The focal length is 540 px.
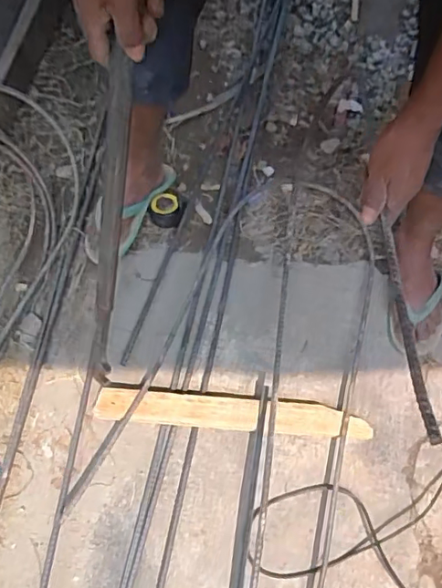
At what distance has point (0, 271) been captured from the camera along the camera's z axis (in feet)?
3.833

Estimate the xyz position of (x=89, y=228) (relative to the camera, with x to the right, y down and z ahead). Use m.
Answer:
(-0.270, -0.124, 1.187)

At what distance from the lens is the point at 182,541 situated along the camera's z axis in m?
0.926

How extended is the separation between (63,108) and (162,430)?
0.803 meters

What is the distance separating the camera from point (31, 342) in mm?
1102

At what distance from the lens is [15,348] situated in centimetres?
109.1

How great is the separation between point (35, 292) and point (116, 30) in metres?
0.657

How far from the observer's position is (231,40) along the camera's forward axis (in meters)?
1.460

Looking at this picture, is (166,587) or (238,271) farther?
(238,271)

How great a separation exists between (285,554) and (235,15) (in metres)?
1.285

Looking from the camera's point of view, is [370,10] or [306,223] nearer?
[306,223]

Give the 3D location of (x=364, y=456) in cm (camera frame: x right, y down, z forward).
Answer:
(27.1, 30.8, 97.7)

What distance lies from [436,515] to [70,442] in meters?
0.698

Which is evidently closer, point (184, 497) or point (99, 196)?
point (184, 497)

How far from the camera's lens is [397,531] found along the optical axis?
2.988ft

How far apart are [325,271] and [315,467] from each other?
0.412m

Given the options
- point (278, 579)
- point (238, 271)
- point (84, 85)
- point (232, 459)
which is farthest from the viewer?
point (84, 85)

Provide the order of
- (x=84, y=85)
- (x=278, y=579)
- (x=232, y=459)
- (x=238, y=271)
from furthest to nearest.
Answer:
1. (x=84, y=85)
2. (x=238, y=271)
3. (x=232, y=459)
4. (x=278, y=579)

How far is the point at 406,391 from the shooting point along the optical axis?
1.030 metres

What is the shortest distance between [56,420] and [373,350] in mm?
636

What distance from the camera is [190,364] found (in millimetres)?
1072

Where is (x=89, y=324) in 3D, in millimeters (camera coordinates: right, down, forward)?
(-262, 68, 1118)

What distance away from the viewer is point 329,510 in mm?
921
